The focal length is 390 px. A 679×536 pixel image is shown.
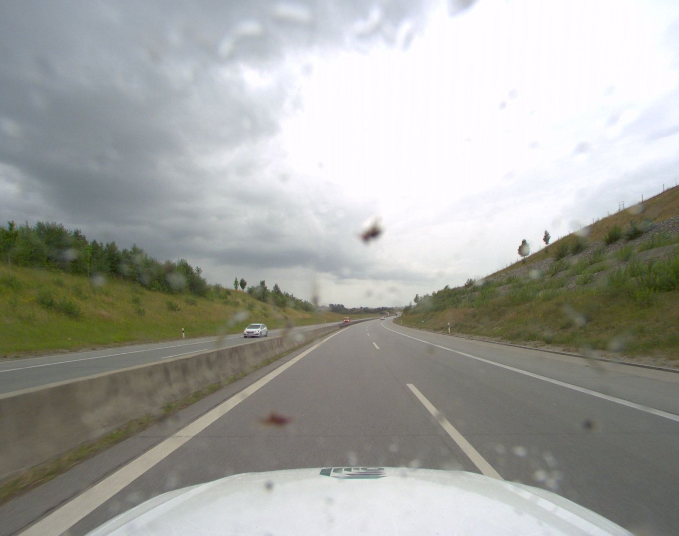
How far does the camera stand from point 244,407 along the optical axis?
22.1ft

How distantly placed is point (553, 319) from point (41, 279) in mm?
45379

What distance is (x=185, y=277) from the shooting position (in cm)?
7180

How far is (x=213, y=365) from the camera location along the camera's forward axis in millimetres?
9755

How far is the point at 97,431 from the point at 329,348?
16471mm

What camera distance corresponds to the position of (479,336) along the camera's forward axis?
29431mm

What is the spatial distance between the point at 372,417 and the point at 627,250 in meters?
35.8

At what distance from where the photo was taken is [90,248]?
1825 inches

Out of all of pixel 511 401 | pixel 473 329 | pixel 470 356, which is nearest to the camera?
pixel 511 401

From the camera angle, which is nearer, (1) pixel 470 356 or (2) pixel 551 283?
(1) pixel 470 356

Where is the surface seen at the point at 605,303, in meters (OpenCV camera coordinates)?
(14.26, 1.90, 20.76)

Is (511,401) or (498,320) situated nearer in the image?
(511,401)

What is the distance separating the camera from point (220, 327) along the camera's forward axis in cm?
5635

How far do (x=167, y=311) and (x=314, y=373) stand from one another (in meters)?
44.3

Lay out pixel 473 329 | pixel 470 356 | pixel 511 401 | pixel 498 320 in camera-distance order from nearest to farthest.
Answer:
pixel 511 401 < pixel 470 356 < pixel 498 320 < pixel 473 329

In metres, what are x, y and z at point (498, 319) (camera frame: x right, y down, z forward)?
(14.14, 4.55, 34.45)

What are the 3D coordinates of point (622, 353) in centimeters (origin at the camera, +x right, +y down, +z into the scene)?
(1046, 313, 1410)

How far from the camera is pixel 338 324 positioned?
66.5 m

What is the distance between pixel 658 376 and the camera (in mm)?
9883

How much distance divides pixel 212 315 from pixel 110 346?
32.7m

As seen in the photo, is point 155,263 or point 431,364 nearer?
point 431,364

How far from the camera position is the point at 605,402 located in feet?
22.1

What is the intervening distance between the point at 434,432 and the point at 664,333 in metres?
13.8
